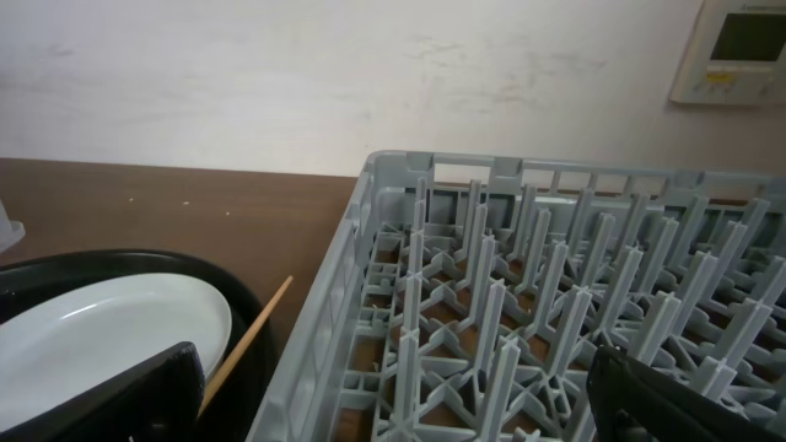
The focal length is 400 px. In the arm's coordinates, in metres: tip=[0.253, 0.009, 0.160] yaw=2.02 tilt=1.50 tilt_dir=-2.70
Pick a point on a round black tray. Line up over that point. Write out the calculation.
Round black tray: pixel (37, 280)
Where the gripper would land: below the picture
Error right in the picture ~ -0.331 m
Error up in the picture ~ 0.233 m
Picture right, in the arm's axes = (cos(yaw), sin(yaw)) = (cos(2.02), sin(2.02)) = (-0.434, 0.901)
Picture up, in the arm's axes = (-sin(yaw), cos(yaw)) = (-0.901, -0.434)
Move = error right * picture right + error up * picture up = -0.331 * (-0.434, 0.901) + 0.233 * (-0.901, -0.434) = (-0.066, -0.399) m
New position = tip + move = (0.253, 0.009) + (-0.066, -0.399) = (0.187, -0.390) m
Distance to move = sqrt((-0.066)**2 + (-0.399)**2) = 0.404 m
Lined up to begin with (within 0.02 m)? 0.404 >= 0.02, so no
